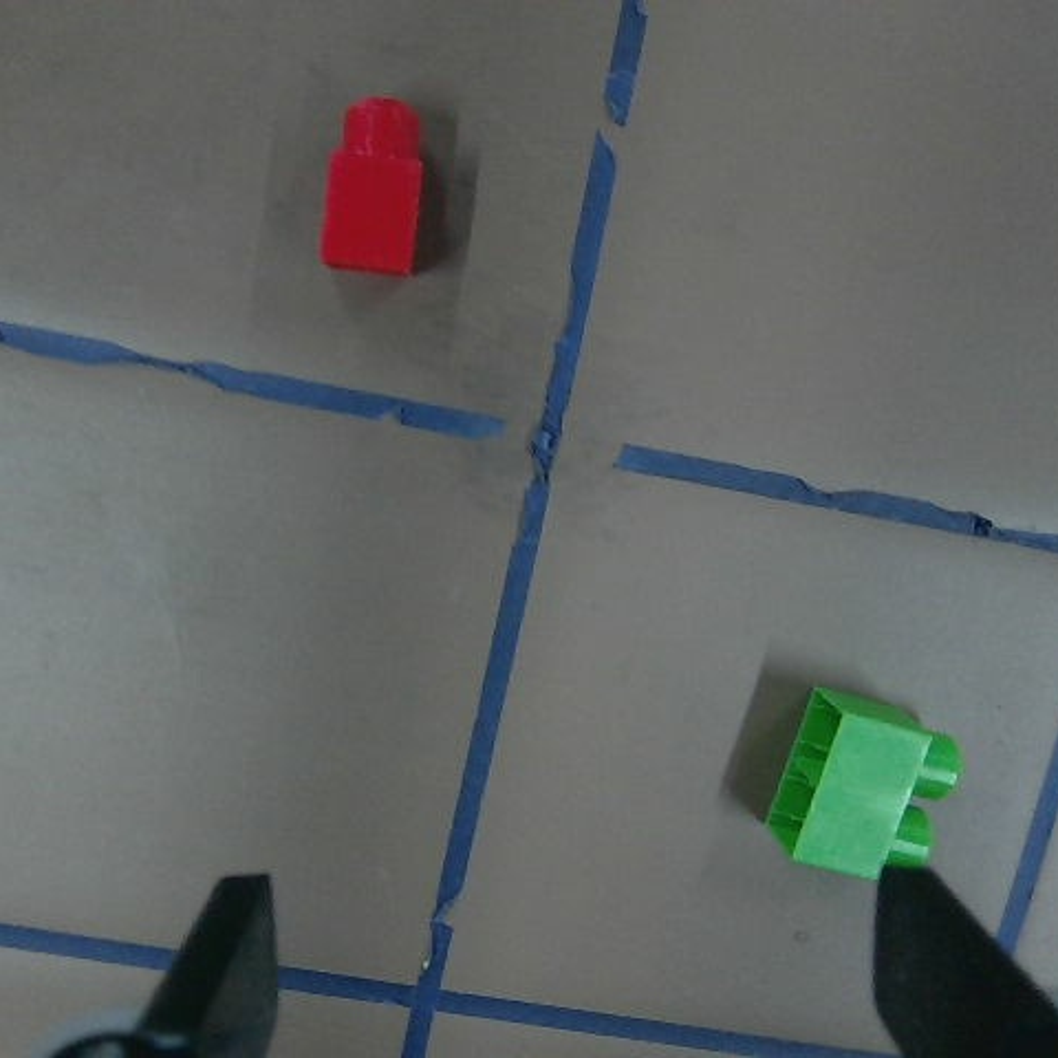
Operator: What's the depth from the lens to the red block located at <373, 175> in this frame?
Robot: roughly 344 millimetres
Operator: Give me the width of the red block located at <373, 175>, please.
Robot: roughly 30 millimetres
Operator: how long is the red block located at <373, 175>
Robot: roughly 59 millimetres
